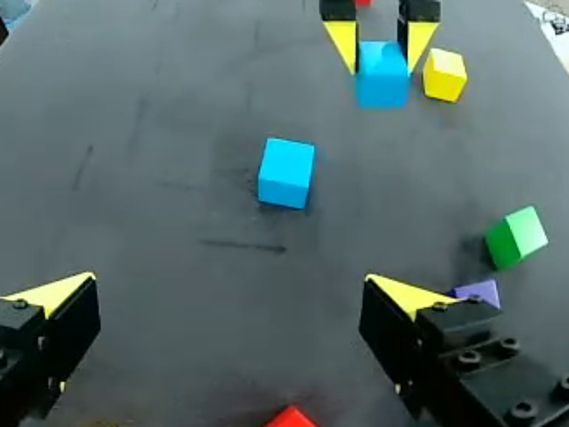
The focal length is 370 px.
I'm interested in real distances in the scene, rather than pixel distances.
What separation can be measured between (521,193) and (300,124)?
0.629 ft

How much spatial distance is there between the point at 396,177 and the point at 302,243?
0.277 ft

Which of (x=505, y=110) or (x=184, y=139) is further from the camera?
(x=505, y=110)

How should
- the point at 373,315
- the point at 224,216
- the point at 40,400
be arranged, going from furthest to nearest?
the point at 224,216 → the point at 373,315 → the point at 40,400

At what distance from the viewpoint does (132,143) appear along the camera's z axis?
0.821 ft

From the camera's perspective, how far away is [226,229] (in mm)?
228

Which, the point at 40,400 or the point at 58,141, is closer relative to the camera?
the point at 40,400

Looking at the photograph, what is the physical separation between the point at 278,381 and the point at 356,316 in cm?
5.8

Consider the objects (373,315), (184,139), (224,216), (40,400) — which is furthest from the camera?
(184,139)

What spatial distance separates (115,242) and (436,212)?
0.22m

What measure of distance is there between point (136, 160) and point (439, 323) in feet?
0.75

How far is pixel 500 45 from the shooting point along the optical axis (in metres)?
0.33

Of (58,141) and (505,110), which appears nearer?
(58,141)

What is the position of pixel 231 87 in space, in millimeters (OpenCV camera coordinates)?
(-42, -101, 279)

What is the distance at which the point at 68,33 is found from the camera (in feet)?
0.99

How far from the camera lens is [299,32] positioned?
315 millimetres

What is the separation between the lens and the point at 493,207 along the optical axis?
9.74 inches

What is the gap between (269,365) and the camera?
0.20 metres

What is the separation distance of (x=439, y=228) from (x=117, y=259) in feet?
0.70

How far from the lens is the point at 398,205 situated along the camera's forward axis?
24.3 centimetres

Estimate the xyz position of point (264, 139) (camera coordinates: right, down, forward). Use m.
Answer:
(-0.014, -0.053, 0.259)

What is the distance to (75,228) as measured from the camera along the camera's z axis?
0.717 feet

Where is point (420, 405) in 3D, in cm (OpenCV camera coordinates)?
(3.2, 4.5, 7.2)
